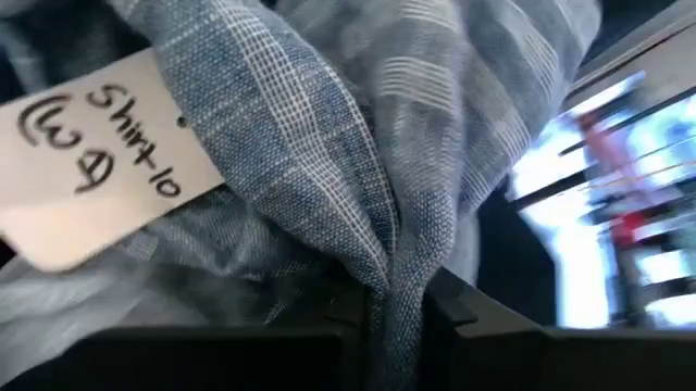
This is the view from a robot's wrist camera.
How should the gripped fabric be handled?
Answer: Hold it firmly but gently, and avoid yanking it so the cloth and its tag don't tear.
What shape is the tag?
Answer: The tag is a flat rectangle with rounded corners.
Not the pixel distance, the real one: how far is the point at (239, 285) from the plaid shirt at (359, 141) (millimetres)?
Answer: 54 mm
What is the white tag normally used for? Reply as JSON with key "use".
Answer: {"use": "labelling or identifying an item"}
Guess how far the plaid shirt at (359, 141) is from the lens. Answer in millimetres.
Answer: 80 mm
